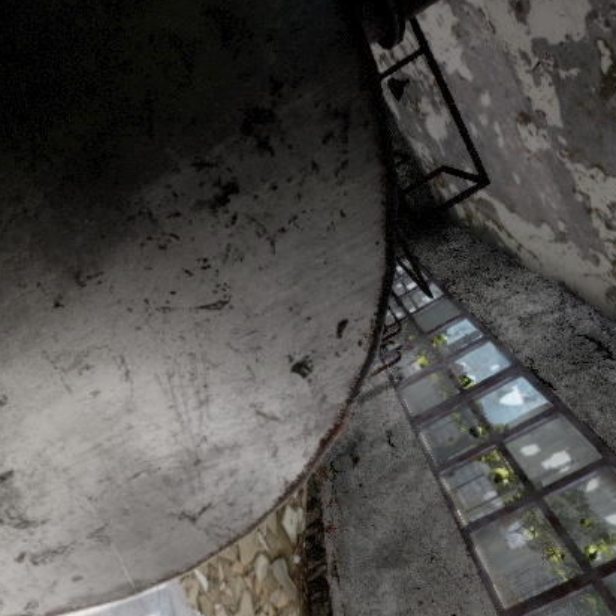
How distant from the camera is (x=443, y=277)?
13944 mm

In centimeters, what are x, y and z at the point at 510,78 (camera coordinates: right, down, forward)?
(321, -366, 752)

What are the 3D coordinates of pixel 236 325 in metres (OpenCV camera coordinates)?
(-0.27, 0.06, 1.84)

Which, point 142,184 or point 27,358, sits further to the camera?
point 27,358

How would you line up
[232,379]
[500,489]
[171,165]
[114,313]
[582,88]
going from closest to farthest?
[171,165]
[114,313]
[232,379]
[582,88]
[500,489]

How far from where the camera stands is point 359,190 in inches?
66.2

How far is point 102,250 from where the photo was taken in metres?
1.69

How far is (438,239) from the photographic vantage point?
16.3 m

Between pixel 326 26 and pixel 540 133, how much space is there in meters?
7.44

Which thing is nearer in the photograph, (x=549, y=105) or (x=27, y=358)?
(x=27, y=358)

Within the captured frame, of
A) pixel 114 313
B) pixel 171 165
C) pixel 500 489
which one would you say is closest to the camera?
pixel 171 165

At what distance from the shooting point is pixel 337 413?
6.66 feet

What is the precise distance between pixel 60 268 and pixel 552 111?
7432 millimetres

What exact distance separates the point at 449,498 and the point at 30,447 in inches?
287

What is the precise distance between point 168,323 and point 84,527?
108 centimetres

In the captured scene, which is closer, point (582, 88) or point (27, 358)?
point (27, 358)

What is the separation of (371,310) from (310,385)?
401mm

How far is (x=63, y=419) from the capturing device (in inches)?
76.2

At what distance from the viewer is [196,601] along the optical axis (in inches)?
206

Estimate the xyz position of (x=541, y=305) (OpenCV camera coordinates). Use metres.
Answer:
(5.09, -0.07, 10.50)

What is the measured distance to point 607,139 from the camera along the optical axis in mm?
6165

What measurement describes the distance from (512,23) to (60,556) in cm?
787

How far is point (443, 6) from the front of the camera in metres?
8.23
